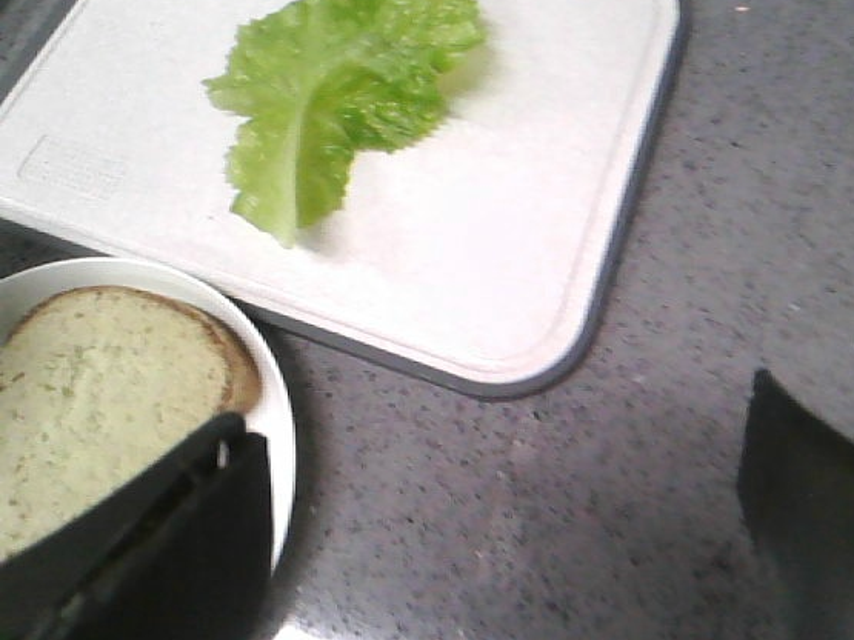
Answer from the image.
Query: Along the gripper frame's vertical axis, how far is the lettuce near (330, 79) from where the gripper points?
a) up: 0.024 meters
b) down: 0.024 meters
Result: a
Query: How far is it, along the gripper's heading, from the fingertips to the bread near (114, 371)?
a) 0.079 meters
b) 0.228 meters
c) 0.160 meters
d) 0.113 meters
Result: c
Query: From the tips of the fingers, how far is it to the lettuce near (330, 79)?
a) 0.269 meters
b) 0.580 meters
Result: a
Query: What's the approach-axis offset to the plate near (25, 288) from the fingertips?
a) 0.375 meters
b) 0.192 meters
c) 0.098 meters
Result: b
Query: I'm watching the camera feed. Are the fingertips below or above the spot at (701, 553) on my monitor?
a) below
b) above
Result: b
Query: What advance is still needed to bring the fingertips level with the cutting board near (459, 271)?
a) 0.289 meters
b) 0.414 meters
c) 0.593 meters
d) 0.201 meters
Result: d
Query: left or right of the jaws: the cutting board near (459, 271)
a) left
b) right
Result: a
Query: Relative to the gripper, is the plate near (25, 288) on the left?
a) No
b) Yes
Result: b
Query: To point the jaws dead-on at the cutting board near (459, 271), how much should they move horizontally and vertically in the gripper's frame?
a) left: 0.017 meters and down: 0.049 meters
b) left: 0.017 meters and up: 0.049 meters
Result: a
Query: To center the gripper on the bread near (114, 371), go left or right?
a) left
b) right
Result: a
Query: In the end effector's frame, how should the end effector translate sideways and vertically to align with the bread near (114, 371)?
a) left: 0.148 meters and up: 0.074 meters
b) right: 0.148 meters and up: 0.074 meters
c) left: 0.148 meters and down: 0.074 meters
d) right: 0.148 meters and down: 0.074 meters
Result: c
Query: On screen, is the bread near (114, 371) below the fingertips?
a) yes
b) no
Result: b
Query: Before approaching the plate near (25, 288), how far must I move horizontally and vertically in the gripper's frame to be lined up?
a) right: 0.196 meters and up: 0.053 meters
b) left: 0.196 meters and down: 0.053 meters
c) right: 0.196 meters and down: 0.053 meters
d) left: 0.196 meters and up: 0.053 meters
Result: b
